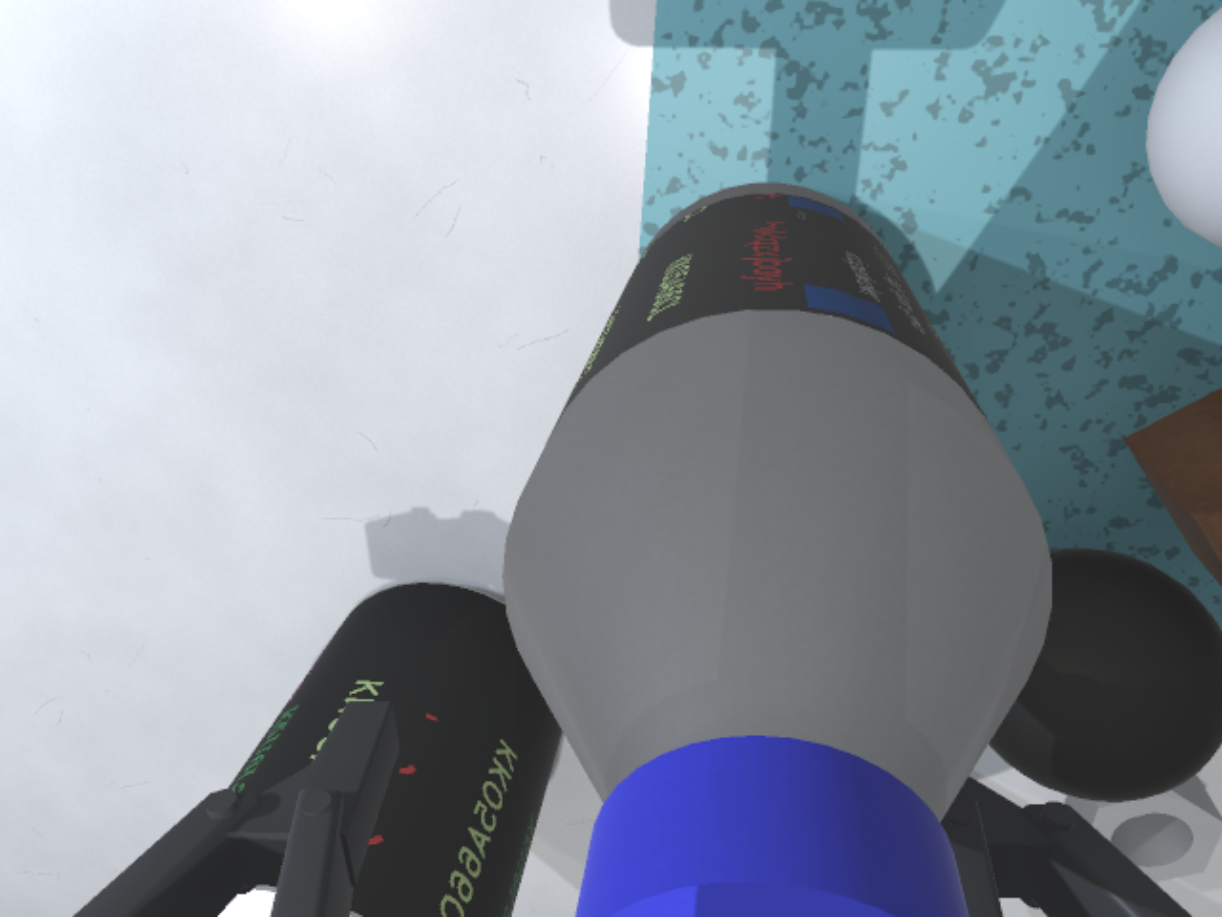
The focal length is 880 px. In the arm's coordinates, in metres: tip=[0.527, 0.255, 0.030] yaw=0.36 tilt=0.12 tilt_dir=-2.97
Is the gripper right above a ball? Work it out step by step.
Ball: pixel (1117, 684)
Where the gripper would land: (672, 514)
Offset right in the image: about 0.095 m
Offset up in the image: about -0.004 m
Image right, in the arm's axes = (cos(yaw), sin(yaw)) = (cos(0.36), sin(0.36)) = (0.936, 0.352)
Image up, in the arm's axes = (-sin(yaw), cos(yaw)) = (-0.352, 0.936)
Move = offset right * image right + offset up * image up = 0.095 * (0.936, 0.352) + (-0.004) * (-0.352, 0.936) = (0.090, 0.030) m
Target = tip + move = (0.527, 0.255) + (0.090, 0.030) = (0.617, 0.285) m
Distance to move = sqrt(0.090^2 + 0.030^2) = 0.095 m
Lined up (within 0.02 m)? 0.095 >= 0.02, so no
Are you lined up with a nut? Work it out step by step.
Nut: pixel (1159, 833)
Where the gripper would land: (672, 514)
Offset right in the image: about 0.141 m
Offset up in the image: about -0.091 m
Image right, in the arm's axes = (cos(yaw), sin(yaw)) = (cos(0.36), sin(0.36)) = (0.936, 0.352)
Image up, in the arm's axes = (-sin(yaw), cos(yaw)) = (-0.352, 0.936)
Move = offset right * image right + offset up * image up = 0.141 * (0.936, 0.352) + (-0.091) * (-0.352, 0.936) = (0.164, -0.036) m
Target = tip + move = (0.527, 0.255) + (0.164, -0.036) = (0.691, 0.219) m
Distance to move = sqrt(0.164^2 + (-0.036)^2) = 0.168 m
Lined up (within 0.02 m)? 0.168 >= 0.02, so no
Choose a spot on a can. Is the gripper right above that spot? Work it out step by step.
Can: pixel (445, 757)
Where the gripper would land: (672, 514)
Offset right in the image: about -0.046 m
Offset up in the image: about -0.032 m
Image right, in the arm's axes = (cos(yaw), sin(yaw)) = (cos(0.36), sin(0.36)) = (0.936, 0.352)
Image up, in the arm's axes = (-sin(yaw), cos(yaw)) = (-0.352, 0.936)
Move = offset right * image right + offset up * image up = -0.046 * (0.936, 0.352) + (-0.032) * (-0.352, 0.936) = (-0.032, -0.046) m
Target = tip + move = (0.527, 0.255) + (-0.032, -0.046) = (0.495, 0.209) m
Distance to move = sqrt((-0.032)^2 + (-0.046)^2) = 0.056 m
Lined up (within 0.02 m)? 0.056 >= 0.02, so no
